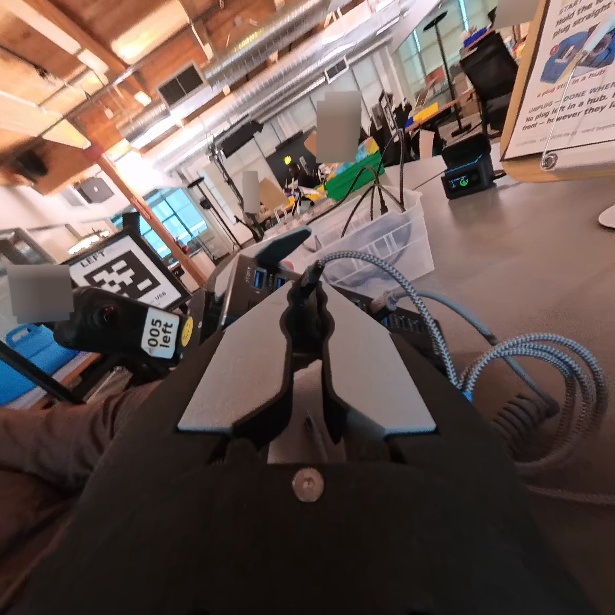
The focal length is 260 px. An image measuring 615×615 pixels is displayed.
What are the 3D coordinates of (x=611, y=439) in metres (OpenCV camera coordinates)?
(0.158, 0.069, 0.134)

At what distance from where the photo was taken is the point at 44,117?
3.436 meters

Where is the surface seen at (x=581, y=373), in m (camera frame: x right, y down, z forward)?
(0.133, 0.032, 0.126)

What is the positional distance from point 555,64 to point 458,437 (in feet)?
1.108

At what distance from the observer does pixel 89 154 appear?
4.186 metres

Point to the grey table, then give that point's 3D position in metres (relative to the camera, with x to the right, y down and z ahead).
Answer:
(515,266), at (0.220, -0.044, 0.273)

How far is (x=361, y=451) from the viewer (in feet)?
0.204

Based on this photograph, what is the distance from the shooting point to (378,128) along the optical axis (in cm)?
390.7

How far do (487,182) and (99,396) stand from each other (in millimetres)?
3605

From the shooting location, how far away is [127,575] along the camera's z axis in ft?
0.128

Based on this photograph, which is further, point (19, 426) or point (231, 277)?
point (19, 426)

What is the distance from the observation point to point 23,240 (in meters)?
3.895

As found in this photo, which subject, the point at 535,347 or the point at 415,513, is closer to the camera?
the point at 415,513

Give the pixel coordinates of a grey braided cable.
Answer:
(409, 282)

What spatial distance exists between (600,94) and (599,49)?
3.5 cm

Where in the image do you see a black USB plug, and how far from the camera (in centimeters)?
(311, 278), 12.9 centimeters

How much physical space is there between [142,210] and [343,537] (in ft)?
19.239

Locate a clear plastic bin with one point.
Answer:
[392,239]

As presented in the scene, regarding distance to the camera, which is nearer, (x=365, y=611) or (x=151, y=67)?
(x=365, y=611)

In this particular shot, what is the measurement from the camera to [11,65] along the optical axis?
2.799m

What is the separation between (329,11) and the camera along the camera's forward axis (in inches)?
146.53
